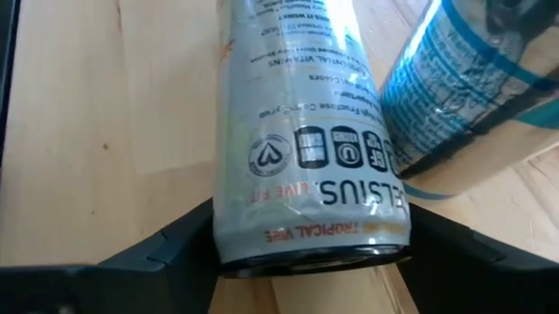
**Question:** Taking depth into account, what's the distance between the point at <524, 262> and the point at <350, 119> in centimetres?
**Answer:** 4.8 centimeters.

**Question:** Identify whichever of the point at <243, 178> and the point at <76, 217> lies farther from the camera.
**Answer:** The point at <76, 217>.

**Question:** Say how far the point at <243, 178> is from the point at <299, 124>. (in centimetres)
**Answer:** 1.9 centimeters.

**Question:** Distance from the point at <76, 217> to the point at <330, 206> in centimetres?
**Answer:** 10.4 centimeters.

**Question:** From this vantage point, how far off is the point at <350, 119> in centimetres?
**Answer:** 7.3 centimeters.

